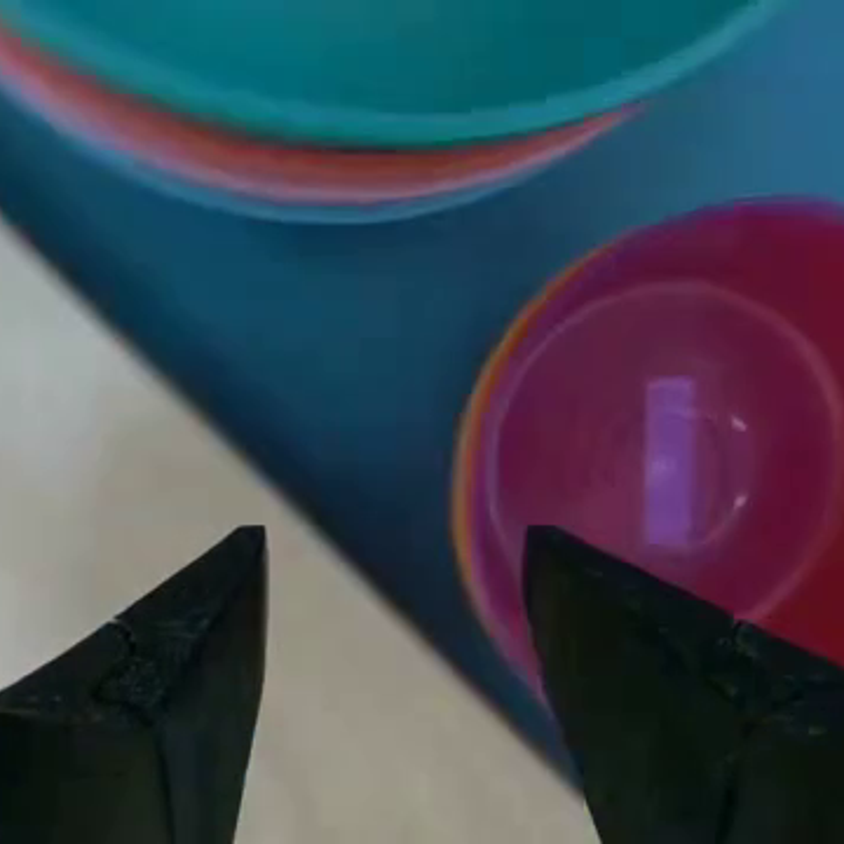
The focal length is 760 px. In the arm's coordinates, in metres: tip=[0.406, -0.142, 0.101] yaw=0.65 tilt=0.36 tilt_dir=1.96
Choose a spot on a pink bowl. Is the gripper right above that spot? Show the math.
Pink bowl: at (744, 446)
Spot straight below the gripper: (334, 502)
Gap right in the picture ≈ 0.097 m
Gap up in the picture ≈ 0.015 m
Picture right, in the arm's axes = (cos(yaw), sin(yaw)) = (cos(0.65), sin(0.65)) = (0.796, 0.605)
Picture up, in the arm's axes = (-sin(yaw), cos(yaw)) = (-0.605, 0.796)
Move = gap right × picture right + gap up × picture up = 0.097 × (0.796, 0.605) + 0.015 × (-0.605, 0.796) = (0.068, 0.071) m
Goal = tip + move = (0.406, -0.142) + (0.068, 0.071) = (0.474, -0.071) m
Length of the move = √(0.068² + 0.071²) = 0.098 m
Lined up (within 0.02 m)? 0.098 ≥ 0.02, so no
